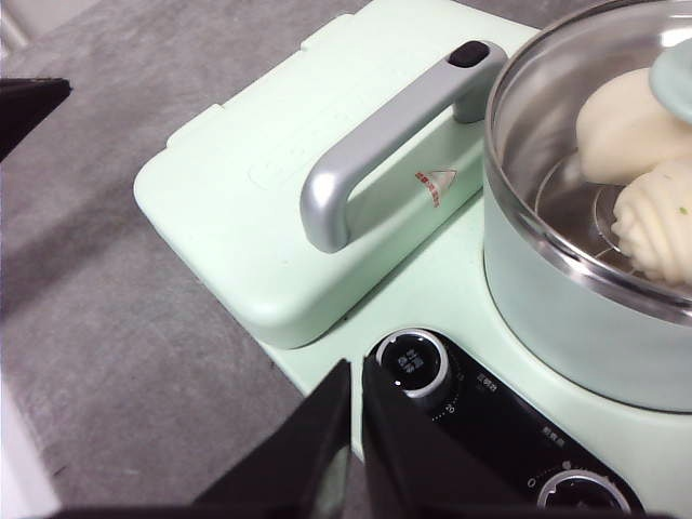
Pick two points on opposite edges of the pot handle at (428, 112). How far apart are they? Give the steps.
Actual size ≈ 13.4 cm
Edge pixels: (304, 228), (498, 47)
Size in pixels = sqrt((498 - 304)^2 + (228 - 47)^2) = 265 px
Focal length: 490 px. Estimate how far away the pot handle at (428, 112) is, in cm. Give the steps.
Depth = focal length * actual size / size in pixels = 490 * 13.4 / 265 = 24.8 cm
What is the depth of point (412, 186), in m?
0.254
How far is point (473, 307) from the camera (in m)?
0.248
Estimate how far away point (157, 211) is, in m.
0.288
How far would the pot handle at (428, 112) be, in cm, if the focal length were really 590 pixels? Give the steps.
Depth = focal length * actual size / size in pixels = 590 * 13.4 / 265 = 29.8 cm
